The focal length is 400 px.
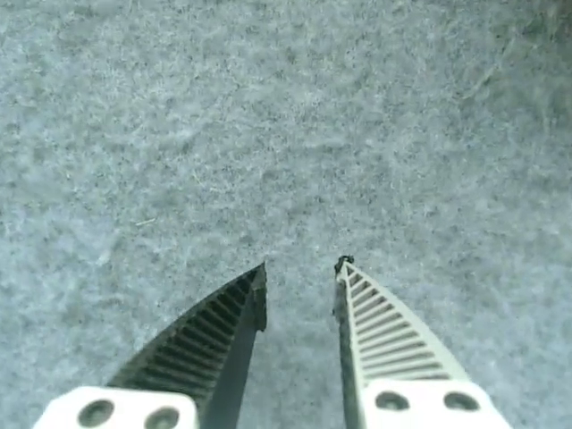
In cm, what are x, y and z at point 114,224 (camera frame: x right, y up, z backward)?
(-6.2, -0.4, -14.5)

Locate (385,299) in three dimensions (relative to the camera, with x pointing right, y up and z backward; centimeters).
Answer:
(2.7, -2.4, -11.0)

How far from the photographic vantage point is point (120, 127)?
151 millimetres

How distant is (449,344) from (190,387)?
0.289ft

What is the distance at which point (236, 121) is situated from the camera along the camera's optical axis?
14.8cm

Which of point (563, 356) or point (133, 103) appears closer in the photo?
point (563, 356)

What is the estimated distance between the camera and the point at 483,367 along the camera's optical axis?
13.0 cm

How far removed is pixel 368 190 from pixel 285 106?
0.043 meters

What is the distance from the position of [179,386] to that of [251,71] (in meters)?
0.112

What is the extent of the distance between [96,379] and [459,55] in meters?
0.171

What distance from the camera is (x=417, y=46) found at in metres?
0.149

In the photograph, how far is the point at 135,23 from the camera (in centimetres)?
15.7

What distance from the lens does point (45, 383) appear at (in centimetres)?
13.8

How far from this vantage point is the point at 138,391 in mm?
81

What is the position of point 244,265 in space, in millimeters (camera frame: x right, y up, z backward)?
(-15, -18, -140)

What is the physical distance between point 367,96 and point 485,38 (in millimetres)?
48

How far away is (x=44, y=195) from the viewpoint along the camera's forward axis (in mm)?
148

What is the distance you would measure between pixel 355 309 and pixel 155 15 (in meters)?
0.133

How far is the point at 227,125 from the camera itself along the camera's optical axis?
0.148 m
